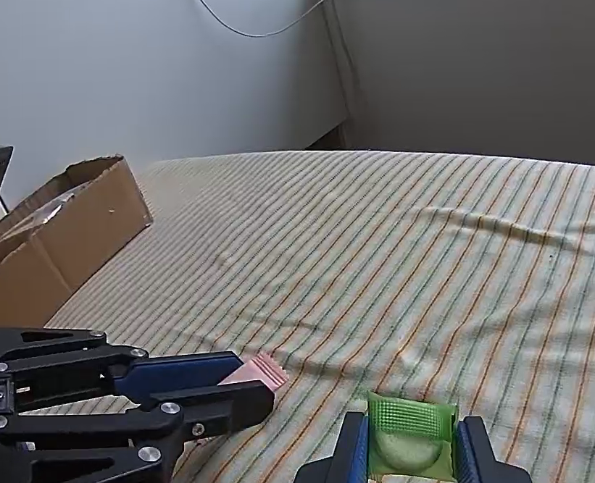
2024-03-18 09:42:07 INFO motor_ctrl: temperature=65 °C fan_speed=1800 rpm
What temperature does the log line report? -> The log line reports a temperature of 65 °C.
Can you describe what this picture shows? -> Two black and blue robot grippers hold small packets, one pink and one green, over a striped cloth, with an open cardboard box off to the left.
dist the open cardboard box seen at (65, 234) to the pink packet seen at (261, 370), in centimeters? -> 21.6
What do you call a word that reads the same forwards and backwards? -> It is called a palindrome.
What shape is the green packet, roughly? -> Roughly square
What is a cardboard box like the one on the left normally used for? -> It is normally used for storing or shipping things.
